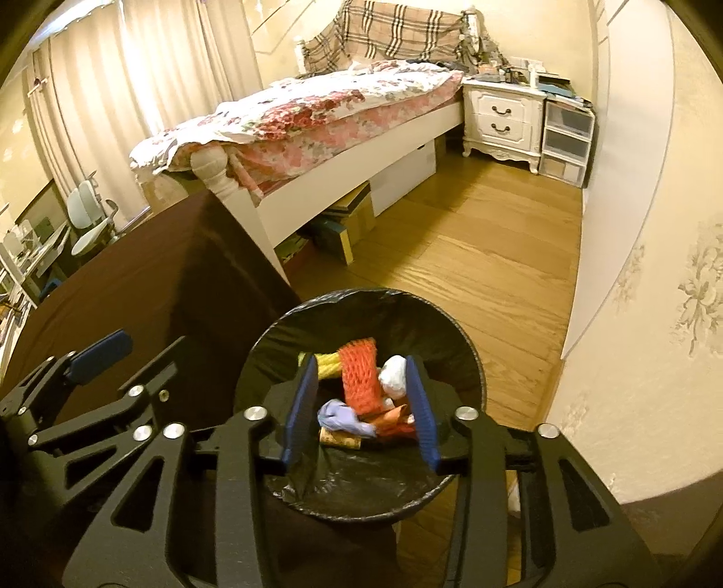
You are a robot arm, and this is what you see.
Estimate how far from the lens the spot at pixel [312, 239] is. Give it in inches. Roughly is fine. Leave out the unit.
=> 45
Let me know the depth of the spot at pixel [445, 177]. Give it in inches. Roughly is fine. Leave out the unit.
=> 58
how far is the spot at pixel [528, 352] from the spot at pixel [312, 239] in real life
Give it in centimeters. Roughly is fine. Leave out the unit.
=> 91
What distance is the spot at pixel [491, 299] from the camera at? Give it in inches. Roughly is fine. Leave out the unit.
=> 34
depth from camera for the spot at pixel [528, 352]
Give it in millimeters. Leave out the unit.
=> 716
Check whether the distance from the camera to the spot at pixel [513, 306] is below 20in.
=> No.
